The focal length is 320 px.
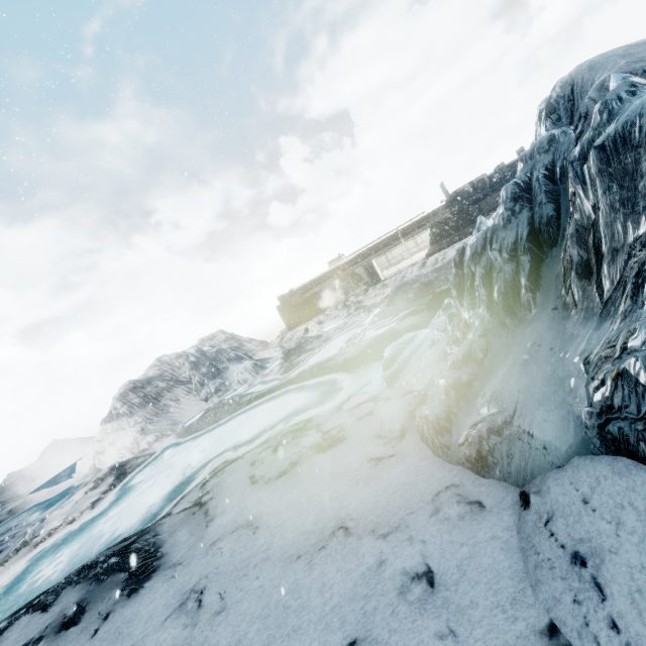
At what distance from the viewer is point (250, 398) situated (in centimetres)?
2006

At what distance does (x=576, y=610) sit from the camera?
2.95 meters

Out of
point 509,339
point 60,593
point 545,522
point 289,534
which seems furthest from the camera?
point 60,593

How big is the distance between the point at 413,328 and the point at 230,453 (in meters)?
9.45

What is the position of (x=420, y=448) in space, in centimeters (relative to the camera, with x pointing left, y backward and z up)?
(-201, -666, -259)

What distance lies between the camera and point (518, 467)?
15.2 feet

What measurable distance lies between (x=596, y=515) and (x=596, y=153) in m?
4.07

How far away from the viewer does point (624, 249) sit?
12.5 feet

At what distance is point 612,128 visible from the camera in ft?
12.4

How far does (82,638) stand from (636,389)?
10050 millimetres

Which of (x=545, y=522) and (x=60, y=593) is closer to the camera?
(x=545, y=522)

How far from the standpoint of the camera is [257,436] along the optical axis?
1379cm

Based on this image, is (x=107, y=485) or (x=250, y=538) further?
(x=107, y=485)

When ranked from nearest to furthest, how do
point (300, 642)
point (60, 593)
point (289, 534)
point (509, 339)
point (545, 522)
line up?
1. point (545, 522)
2. point (300, 642)
3. point (509, 339)
4. point (289, 534)
5. point (60, 593)

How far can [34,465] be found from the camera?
155 feet

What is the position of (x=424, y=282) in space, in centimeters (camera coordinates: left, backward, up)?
(-677, -2155, 273)

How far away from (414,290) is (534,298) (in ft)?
54.1

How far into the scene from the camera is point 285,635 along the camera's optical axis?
14.2ft

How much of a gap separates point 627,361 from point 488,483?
2.76m

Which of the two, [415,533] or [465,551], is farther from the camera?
[415,533]

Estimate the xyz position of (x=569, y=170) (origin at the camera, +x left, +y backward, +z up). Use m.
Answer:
(-3.40, -4.45, 2.11)

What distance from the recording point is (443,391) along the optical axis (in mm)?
6191

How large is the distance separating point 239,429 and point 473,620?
14860 mm
